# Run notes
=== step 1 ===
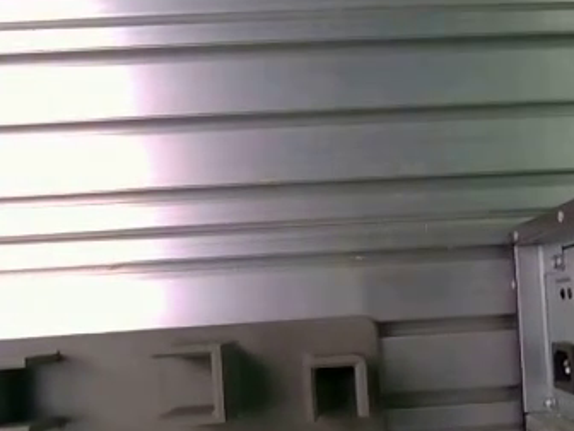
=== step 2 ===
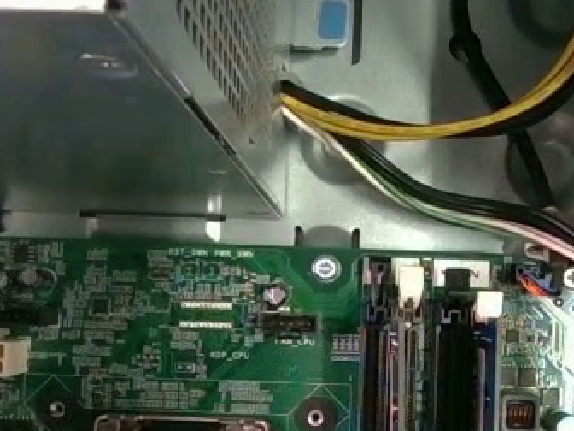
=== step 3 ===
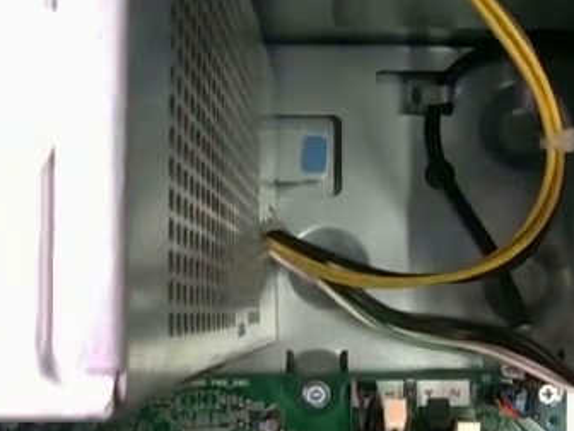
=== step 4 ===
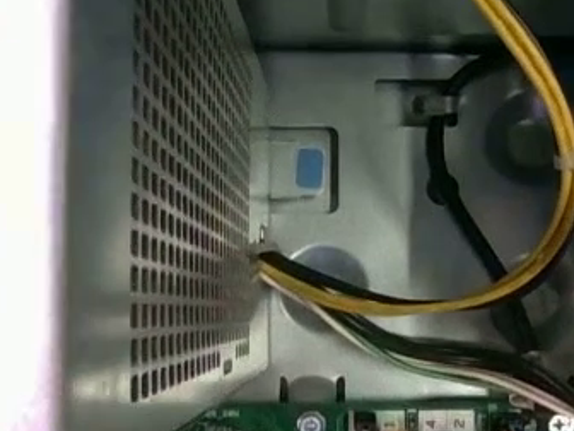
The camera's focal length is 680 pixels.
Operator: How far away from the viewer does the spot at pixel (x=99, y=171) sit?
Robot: Around 6.9 centimetres
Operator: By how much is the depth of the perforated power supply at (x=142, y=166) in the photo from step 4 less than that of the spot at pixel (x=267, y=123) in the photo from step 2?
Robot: 8.0 centimetres
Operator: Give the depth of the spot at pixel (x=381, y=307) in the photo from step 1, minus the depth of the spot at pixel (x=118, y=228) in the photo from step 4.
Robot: 29.3 centimetres
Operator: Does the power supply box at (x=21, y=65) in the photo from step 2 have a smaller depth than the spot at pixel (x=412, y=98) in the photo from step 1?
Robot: Yes
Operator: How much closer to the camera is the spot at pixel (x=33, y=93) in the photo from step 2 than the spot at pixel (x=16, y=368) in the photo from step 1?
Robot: 28.0 centimetres
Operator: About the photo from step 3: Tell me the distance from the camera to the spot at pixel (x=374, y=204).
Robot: Around 22.4 centimetres
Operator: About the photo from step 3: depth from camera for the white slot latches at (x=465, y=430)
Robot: Around 18.1 centimetres
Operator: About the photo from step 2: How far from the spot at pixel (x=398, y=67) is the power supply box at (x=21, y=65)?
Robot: Around 15.4 centimetres
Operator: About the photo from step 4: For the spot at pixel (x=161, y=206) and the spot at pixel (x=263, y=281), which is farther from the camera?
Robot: The spot at pixel (x=263, y=281)
